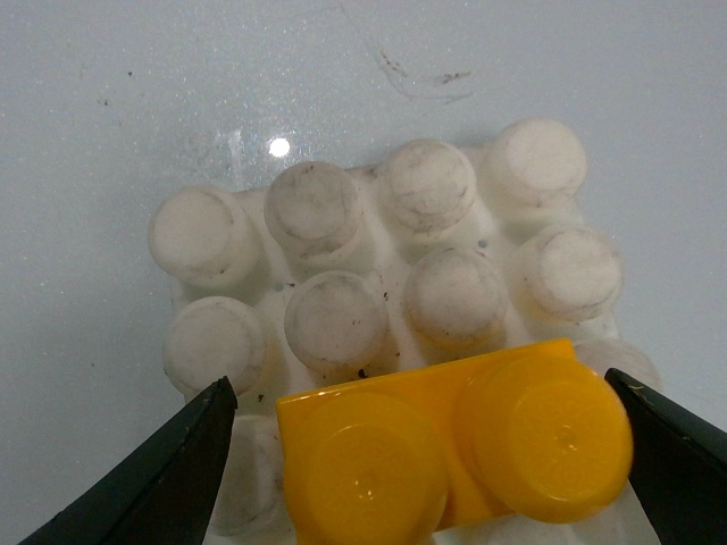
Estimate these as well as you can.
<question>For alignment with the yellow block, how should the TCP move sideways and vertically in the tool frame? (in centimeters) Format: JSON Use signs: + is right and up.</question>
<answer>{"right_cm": 0.9, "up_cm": -0.2}</answer>
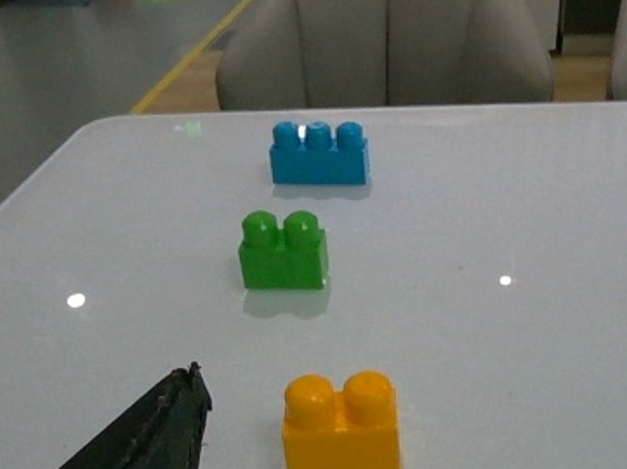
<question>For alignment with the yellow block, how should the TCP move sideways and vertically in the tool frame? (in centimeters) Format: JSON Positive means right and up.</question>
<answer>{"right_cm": -4.1, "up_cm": -21.8}</answer>
